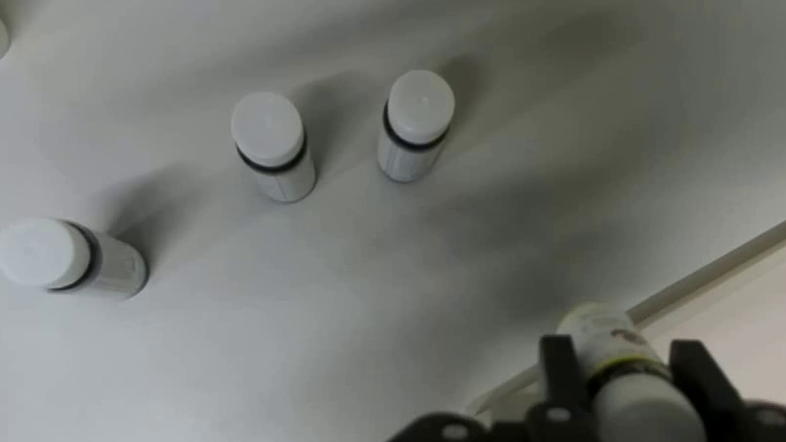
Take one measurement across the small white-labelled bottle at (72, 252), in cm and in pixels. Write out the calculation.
True size ~ 2.1 cm
Endpoints: (64, 292), (78, 225)
Apparent size = sqrt((78 - 64)**2 + (292 - 225)**2) = 68 px
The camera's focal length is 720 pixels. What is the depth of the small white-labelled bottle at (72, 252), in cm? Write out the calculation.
Distance from the camera = focal length * true size / apparent size = 720 * 2.1 / 68 = 22.2 cm
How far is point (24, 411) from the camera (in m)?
0.278
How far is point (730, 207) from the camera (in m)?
0.344
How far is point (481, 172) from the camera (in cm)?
31.9
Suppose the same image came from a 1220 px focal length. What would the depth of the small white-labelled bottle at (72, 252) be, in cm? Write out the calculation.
Distance from the camera = focal length * true size / apparent size = 1220 * 2.1 / 68 = 37.7 cm
